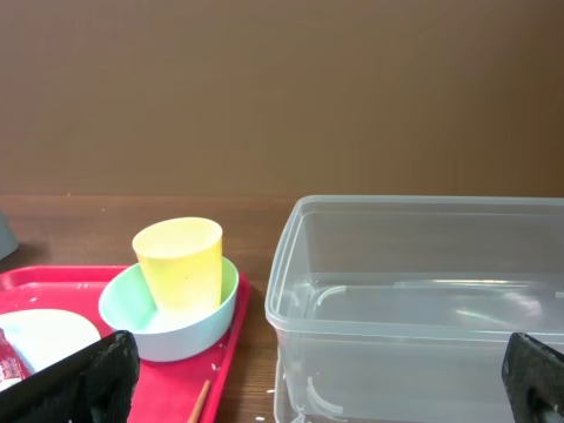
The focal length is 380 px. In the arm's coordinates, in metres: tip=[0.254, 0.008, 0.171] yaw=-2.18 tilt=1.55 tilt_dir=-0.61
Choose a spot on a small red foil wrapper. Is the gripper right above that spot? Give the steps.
Small red foil wrapper: pixel (4, 370)
Where the gripper would land: below the picture
Error right in the picture ≈ -0.240 m
Error up in the picture ≈ 0.131 m
Picture right, in the arm's axes = (cos(yaw), sin(yaw)) = (cos(-2.18), sin(-2.18)) = (-0.572, -0.820)
Picture up, in the arm's axes = (-sin(yaw), cos(yaw)) = (0.820, -0.572)
Move = error right × picture right + error up × picture up = -0.240 × (-0.572, -0.820) + 0.131 × (0.820, -0.572) = (0.245, 0.122) m
Target = tip + move = (0.254, 0.008) + (0.245, 0.122) = (0.499, 0.130) m
Distance to move = √(0.245² + 0.122²) = 0.274 m
Lined up (within 0.02 m)? 0.274 ≥ 0.02, so no
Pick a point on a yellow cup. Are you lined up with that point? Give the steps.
Yellow cup: pixel (176, 246)
Where the gripper would land: below the picture
Error right in the picture ≈ -0.130 m
Error up in the picture ≈ 0.218 m
Picture right, in the arm's axes = (cos(yaw), sin(yaw)) = (cos(-2.18), sin(-2.18)) = (-0.572, -0.820)
Picture up, in the arm's axes = (-sin(yaw), cos(yaw)) = (0.820, -0.572)
Move = error right × picture right + error up × picture up = -0.130 × (-0.572, -0.820) + 0.218 × (0.820, -0.572) = (0.253, -0.018) m
Target = tip + move = (0.254, 0.008) + (0.253, -0.018) = (0.507, -0.010) m
Distance to move = √(0.253² + (-0.018)²) = 0.254 m
Lined up (within 0.02 m)? 0.254 ≥ 0.02, so no
